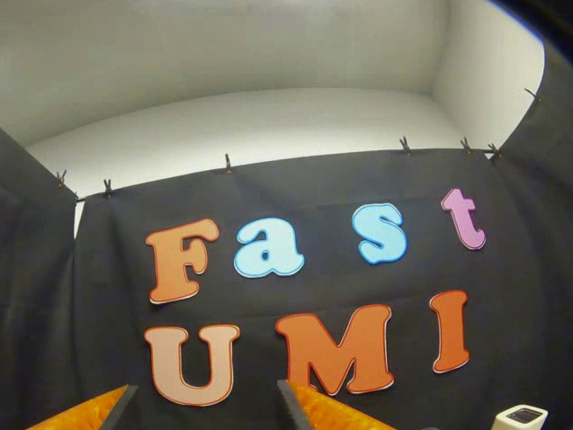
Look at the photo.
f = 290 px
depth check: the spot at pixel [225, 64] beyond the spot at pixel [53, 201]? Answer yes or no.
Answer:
Yes.
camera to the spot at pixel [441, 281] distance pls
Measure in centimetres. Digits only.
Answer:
74.0
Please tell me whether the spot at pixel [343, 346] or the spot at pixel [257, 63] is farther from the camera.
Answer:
spot at pixel [257, 63]
